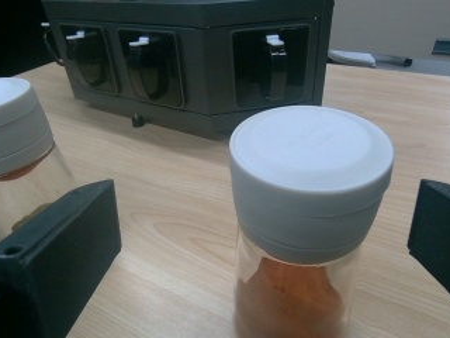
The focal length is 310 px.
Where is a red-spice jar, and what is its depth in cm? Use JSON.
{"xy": [311, 165], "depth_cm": 10.5}
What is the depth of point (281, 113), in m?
0.135
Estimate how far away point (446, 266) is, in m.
0.083
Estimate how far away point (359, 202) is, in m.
0.100
